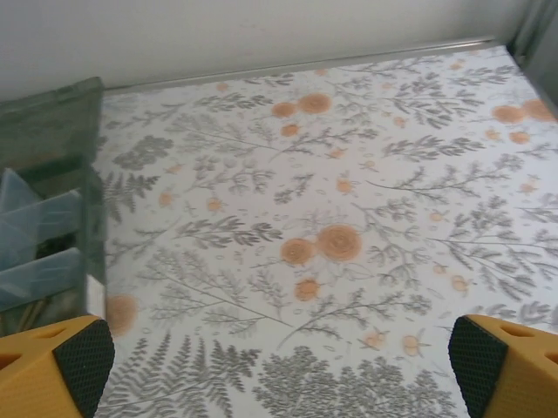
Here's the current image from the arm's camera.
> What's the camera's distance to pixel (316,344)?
That's 0.28 m.
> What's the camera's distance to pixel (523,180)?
That's 0.34 m.
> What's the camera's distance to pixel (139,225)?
That's 0.36 m.
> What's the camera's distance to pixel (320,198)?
That's 0.36 m.
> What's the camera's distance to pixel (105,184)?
That's 0.40 m.
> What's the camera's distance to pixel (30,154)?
That's 0.44 m.
